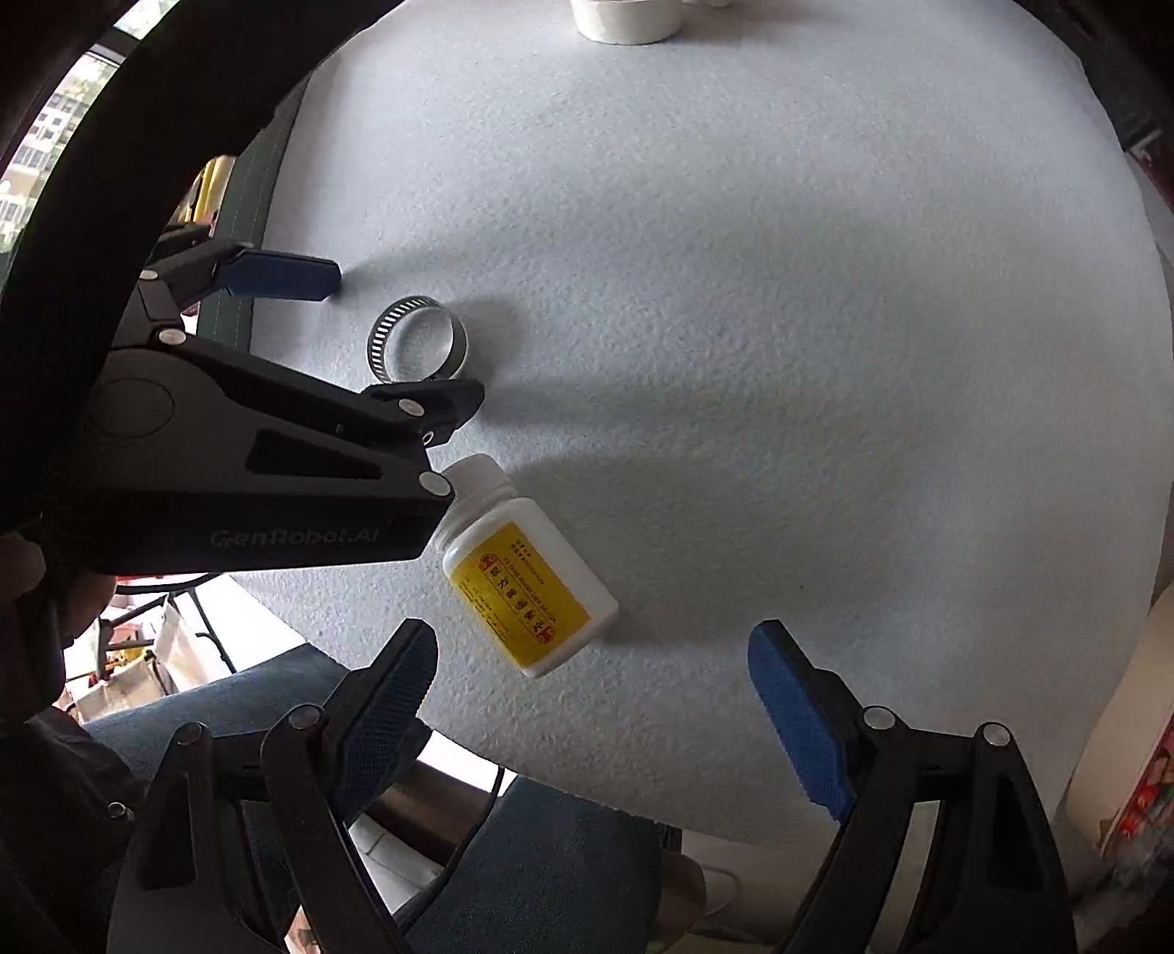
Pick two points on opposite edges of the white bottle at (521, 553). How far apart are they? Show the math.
Physical size ≈ 3.5 cm
Endpoints: (465, 600), (555, 526)
Size in pixels = √((555 − 465)² + (600 − 526)²) = 117 px
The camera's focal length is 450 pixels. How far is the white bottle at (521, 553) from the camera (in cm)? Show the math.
Distance from the camera = focal length × physical size ÷ size in pixels = 450 × 3.5 ÷ 117 = 13.5 cm
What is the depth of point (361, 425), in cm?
10.1
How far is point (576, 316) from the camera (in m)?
0.154
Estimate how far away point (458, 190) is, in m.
0.157
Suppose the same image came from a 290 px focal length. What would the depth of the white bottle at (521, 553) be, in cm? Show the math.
Distance from the camera = focal length × physical size ÷ size in pixels = 290 × 3.5 ÷ 117 = 8.7 cm
